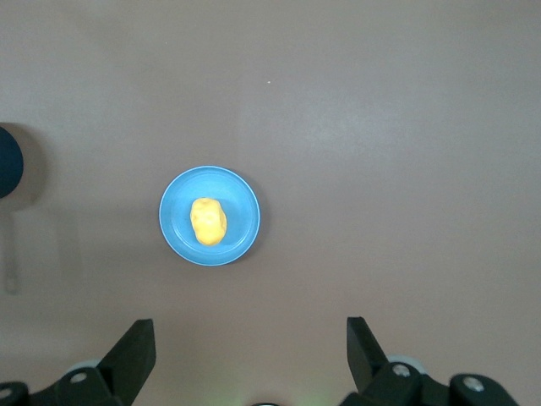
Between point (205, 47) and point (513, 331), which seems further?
point (513, 331)

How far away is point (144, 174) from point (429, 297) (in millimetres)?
638

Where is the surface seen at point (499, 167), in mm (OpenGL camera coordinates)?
(445, 73, -636)

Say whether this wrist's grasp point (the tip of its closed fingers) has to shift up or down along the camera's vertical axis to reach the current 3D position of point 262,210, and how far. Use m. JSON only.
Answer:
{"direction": "up", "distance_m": 0.048}

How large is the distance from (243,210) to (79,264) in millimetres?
372

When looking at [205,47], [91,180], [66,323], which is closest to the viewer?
[205,47]

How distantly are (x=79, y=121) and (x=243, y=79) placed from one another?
1.101 ft

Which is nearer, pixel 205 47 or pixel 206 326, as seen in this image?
pixel 205 47

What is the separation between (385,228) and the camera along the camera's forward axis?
0.659 metres

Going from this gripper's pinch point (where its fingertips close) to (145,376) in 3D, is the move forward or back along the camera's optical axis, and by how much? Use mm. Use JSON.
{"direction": "back", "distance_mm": 27}

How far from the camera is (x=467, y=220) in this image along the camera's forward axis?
652 millimetres

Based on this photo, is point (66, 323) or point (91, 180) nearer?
point (91, 180)

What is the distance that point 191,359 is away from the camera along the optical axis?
27.90 inches

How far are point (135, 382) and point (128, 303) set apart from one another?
63.6cm

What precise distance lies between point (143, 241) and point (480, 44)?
76.1cm

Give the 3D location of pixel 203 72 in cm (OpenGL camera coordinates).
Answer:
(-13.3, 25.4, -62.8)

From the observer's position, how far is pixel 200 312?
693 mm

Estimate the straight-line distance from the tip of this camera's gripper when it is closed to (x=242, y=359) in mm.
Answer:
610

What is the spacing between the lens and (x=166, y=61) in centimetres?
62.6

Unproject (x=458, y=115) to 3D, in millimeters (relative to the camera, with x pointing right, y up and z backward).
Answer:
(358, 171, -625)

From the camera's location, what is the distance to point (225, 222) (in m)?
0.632

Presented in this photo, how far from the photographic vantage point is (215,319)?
695 mm

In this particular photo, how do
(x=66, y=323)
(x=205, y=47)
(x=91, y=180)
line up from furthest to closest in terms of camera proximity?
(x=66, y=323) > (x=91, y=180) > (x=205, y=47)

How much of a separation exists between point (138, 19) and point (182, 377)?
0.742 meters

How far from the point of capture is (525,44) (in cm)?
60.5

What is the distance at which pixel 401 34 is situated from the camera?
0.609 metres

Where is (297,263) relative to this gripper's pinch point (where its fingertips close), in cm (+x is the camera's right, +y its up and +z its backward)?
(6.1, -6.2, -51.0)
